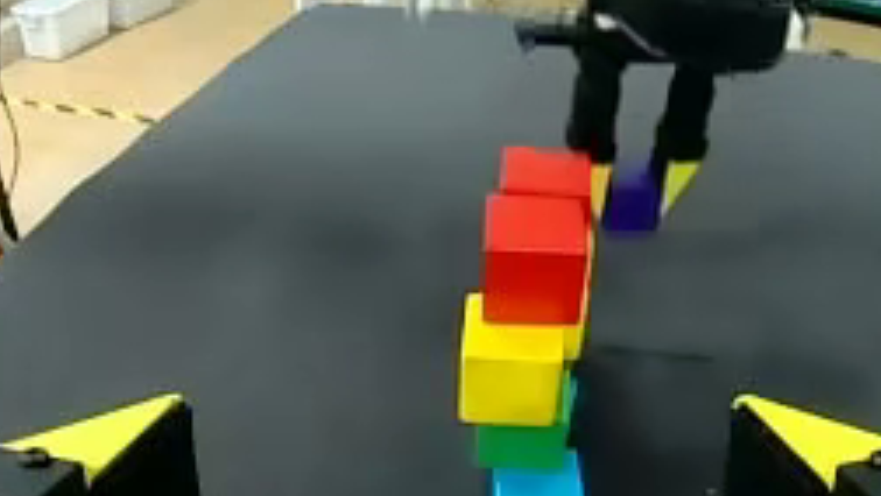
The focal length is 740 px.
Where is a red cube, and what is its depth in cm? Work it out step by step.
Location: (529, 235)
Edge pixels: (536, 197), (536, 323)
Apparent size = 323 - 197 = 126 px
Real size ≈ 3.9 cm
Distance from the camera = focal length · real size / apparent size = 740 · 3.9 / 126 = 22.9 cm
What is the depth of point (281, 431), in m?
0.283
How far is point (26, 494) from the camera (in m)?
0.061
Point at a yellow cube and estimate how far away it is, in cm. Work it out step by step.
Location: (508, 365)
Edge pixels: (462, 358), (563, 370)
Apparent size = √((563 - 462)² + (370 - 358)²) = 102 px
Real size ≈ 3.0 cm
Distance from the camera = focal length · real size / apparent size = 740 · 3.0 / 102 = 21.8 cm
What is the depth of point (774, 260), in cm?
40.7
